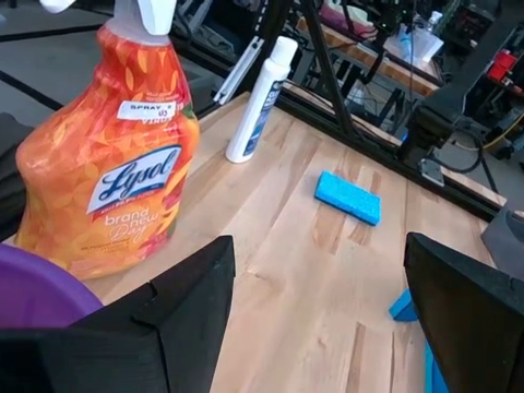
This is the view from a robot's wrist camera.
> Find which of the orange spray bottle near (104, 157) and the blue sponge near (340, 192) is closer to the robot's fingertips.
orange spray bottle
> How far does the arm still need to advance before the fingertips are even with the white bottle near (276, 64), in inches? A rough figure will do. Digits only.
15
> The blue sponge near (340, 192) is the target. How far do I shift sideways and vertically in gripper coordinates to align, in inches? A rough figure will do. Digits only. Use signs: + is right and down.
(2, 5)
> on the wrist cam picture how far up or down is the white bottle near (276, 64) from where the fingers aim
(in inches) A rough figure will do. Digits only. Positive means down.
-2
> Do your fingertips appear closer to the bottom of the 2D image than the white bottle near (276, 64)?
yes
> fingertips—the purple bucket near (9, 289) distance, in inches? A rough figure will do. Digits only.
6
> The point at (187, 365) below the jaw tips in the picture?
yes
